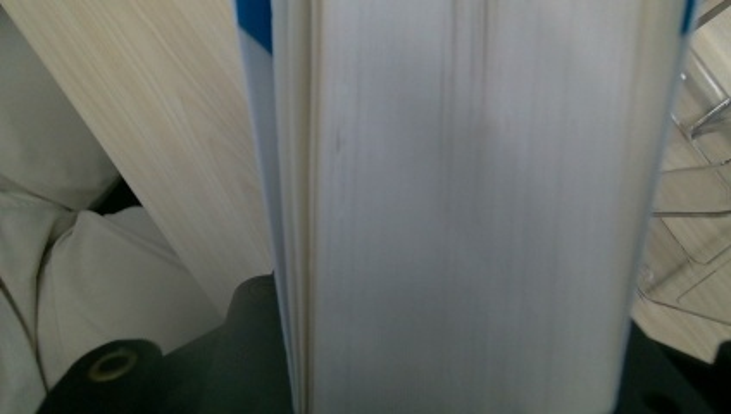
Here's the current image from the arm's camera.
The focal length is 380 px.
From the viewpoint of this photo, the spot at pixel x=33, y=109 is 35.3 cm away.
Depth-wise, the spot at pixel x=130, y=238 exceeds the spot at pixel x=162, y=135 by 8.4 cm.
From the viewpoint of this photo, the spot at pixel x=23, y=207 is 35.9 cm away.
